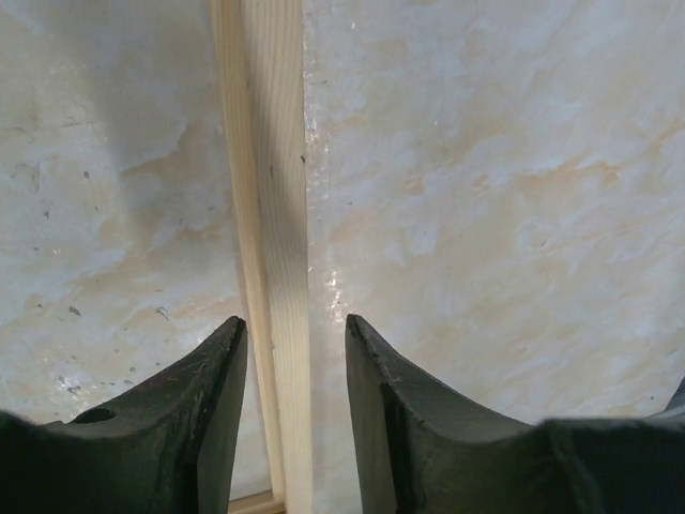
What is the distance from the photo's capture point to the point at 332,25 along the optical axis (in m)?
0.13

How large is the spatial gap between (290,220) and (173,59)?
62mm

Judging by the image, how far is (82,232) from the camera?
14.0 cm

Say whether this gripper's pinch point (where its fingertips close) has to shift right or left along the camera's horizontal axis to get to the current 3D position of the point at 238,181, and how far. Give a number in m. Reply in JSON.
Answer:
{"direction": "left", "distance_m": 0.019}

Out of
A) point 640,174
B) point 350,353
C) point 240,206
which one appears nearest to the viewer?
point 350,353

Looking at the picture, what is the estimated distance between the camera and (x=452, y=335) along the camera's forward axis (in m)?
0.23

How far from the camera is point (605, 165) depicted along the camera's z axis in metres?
0.20

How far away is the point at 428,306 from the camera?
0.21 meters

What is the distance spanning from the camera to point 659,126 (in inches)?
7.75

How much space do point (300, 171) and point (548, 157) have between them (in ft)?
0.33

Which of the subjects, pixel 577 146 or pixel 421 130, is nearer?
pixel 421 130

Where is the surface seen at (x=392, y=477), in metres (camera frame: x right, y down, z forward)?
(0.008, 0.034, 0.072)

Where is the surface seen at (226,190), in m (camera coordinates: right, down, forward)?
(-0.038, -0.022, 0.148)

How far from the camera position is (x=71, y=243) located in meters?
0.14

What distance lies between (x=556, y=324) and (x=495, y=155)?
125 millimetres

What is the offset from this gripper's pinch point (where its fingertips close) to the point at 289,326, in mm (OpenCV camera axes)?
(-7, 7, 42)

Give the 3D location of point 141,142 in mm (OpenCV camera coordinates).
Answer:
(-59, -33, 131)

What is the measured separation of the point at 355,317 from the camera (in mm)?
142

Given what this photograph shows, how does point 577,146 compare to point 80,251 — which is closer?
point 80,251

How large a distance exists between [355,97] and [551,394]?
248 millimetres

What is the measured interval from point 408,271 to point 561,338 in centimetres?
12.6

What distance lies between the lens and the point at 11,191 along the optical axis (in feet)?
0.41

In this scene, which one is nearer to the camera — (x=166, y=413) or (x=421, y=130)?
(x=166, y=413)

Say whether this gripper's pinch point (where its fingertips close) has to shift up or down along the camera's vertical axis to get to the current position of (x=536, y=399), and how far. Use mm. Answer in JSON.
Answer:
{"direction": "down", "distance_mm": 70}

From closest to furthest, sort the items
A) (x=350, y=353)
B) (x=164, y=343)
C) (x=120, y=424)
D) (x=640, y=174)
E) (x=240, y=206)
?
1. (x=120, y=424)
2. (x=350, y=353)
3. (x=240, y=206)
4. (x=164, y=343)
5. (x=640, y=174)

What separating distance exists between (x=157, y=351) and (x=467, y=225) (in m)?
0.13

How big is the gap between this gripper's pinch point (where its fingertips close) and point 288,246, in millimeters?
32
